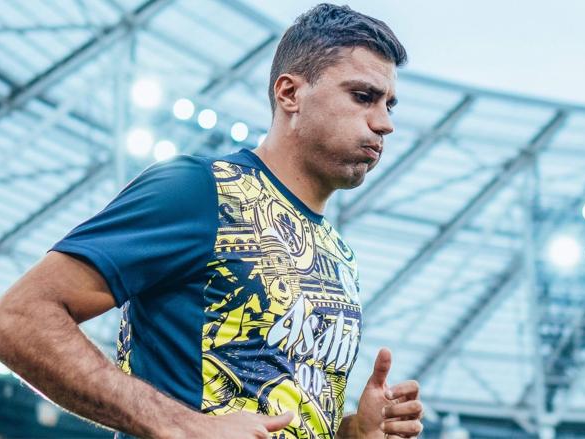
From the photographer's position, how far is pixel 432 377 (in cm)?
2486

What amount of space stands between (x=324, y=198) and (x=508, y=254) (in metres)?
20.3

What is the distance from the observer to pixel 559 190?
20.9 meters

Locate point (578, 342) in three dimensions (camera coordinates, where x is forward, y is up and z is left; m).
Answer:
(21.77, -2.67, -6.21)

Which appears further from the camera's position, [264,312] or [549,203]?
[549,203]

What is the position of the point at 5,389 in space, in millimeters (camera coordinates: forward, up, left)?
(23124, -3909, 6600)

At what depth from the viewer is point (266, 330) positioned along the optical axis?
2496 millimetres

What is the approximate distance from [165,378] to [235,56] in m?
15.0

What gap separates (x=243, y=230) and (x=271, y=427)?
20.9 inches

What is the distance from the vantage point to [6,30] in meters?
15.8

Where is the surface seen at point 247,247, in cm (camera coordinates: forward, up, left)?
(253, -7, 11)

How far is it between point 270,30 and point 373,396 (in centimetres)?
1393

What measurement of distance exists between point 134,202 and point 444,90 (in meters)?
16.0

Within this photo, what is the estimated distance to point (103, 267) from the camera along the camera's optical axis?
7.43ft

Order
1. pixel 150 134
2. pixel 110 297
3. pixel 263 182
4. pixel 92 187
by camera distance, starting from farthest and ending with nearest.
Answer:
1. pixel 92 187
2. pixel 150 134
3. pixel 263 182
4. pixel 110 297

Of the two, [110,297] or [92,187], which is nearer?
[110,297]

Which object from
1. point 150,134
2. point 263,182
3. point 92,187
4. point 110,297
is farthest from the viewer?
point 92,187

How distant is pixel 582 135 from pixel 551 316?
13.4 feet

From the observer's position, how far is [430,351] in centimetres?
2444

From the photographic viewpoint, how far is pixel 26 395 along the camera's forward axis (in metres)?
23.3

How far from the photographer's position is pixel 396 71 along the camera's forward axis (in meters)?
3.00

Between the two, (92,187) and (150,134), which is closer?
(150,134)

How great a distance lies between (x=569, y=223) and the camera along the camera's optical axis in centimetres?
2121
